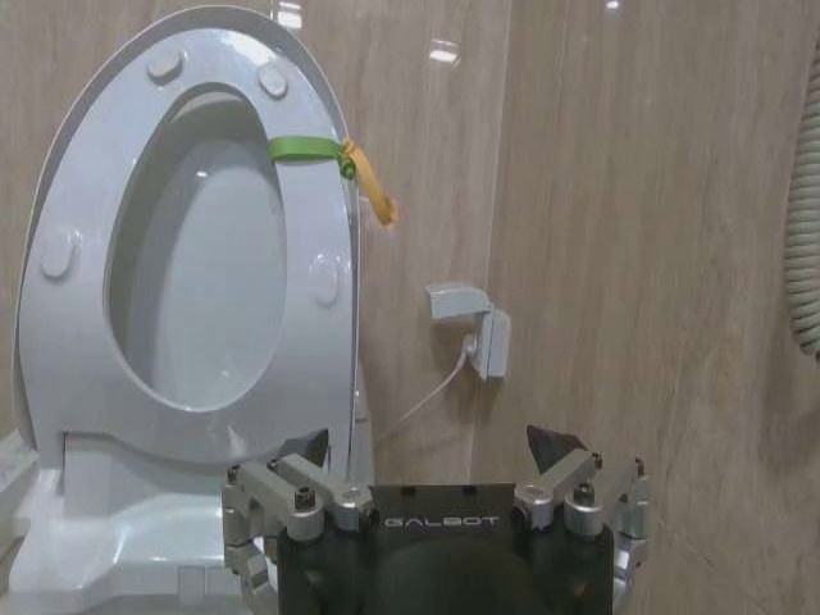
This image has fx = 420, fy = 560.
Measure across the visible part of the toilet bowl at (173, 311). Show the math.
Physical size ~ 37.0 cm
Opposite edges: (19, 307), (357, 317)
Size in pixels = sqrt((357 - 19)**2 + (317 - 307)**2) = 338 px
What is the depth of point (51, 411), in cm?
47.2
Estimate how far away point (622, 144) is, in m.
0.475
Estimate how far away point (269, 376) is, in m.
0.440
